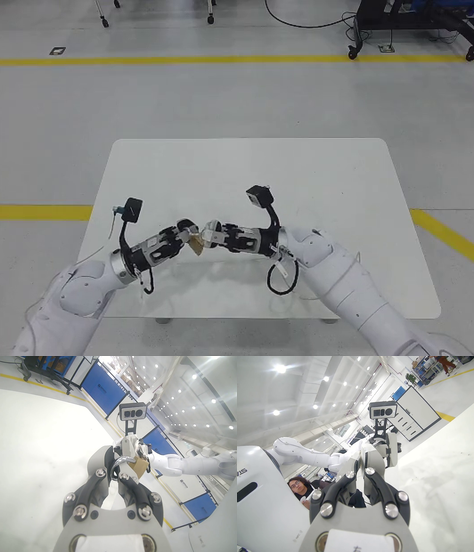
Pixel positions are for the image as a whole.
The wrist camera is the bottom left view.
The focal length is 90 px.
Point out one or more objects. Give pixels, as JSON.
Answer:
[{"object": "padlock", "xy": [140, 467]}]

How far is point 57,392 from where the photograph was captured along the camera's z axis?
1.893 m

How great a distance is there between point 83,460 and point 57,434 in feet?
0.489

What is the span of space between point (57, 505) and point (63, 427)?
1.071 ft

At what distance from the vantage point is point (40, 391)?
1.469 m

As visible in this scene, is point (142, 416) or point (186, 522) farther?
point (186, 522)

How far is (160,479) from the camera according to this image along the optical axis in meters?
3.390

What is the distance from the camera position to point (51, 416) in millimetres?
386

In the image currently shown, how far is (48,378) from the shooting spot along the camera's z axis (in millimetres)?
1947

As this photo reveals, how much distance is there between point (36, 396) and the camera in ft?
1.250

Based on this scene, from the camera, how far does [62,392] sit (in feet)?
6.835

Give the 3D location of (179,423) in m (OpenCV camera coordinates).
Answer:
(4.856, -2.304, 6.515)

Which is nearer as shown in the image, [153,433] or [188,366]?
[153,433]

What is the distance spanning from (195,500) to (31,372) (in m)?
6.149

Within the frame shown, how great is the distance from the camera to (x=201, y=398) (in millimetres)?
3942

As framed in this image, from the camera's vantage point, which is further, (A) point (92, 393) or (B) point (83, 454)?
(A) point (92, 393)

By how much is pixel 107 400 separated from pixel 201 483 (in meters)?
4.429

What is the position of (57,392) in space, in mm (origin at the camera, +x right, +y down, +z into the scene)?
(-1285, -1350, 1872)
